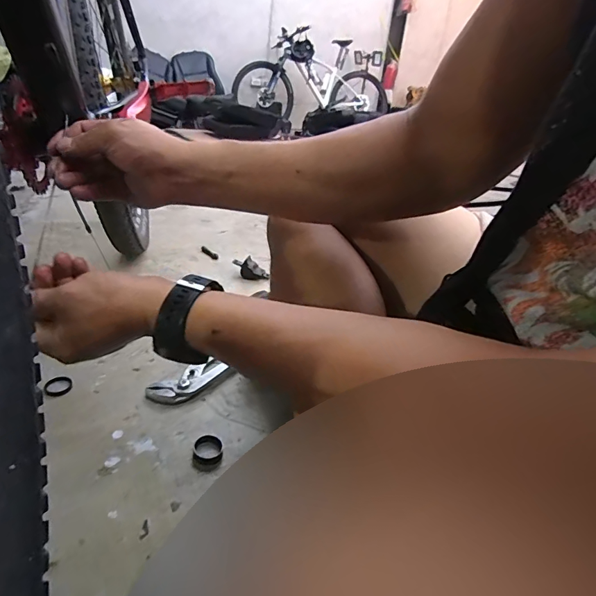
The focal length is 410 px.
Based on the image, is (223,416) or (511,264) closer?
(511,264)

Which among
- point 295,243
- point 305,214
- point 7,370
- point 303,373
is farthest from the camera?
point 295,243

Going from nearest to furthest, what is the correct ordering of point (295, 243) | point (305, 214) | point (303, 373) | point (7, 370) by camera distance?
1. point (7, 370)
2. point (303, 373)
3. point (305, 214)
4. point (295, 243)

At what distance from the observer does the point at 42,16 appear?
0.571m

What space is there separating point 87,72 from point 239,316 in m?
0.441

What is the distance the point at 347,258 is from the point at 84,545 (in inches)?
14.46

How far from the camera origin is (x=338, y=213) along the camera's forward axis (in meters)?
0.416

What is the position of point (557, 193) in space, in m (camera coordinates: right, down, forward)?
(0.161, -0.067, 0.275)

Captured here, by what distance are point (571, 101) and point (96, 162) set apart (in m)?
0.391

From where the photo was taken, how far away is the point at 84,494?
38.1 cm

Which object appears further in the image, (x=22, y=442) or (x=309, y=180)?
(x=309, y=180)

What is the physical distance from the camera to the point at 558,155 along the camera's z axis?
257mm

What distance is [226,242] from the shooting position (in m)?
1.019

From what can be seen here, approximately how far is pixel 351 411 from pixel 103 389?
40.1 cm

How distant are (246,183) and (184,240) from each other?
0.649 m

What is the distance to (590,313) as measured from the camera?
261 mm

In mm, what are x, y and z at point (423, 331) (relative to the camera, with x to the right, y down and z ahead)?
(75, 20, 265)

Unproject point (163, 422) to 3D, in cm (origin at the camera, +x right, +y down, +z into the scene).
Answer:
(-15.9, 14.4, 47.2)

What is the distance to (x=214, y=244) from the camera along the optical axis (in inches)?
39.78

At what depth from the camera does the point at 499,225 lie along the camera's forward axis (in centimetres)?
32.9

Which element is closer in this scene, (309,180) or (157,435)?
(309,180)

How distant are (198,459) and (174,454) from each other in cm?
2.7

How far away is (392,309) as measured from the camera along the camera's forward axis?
0.465 meters
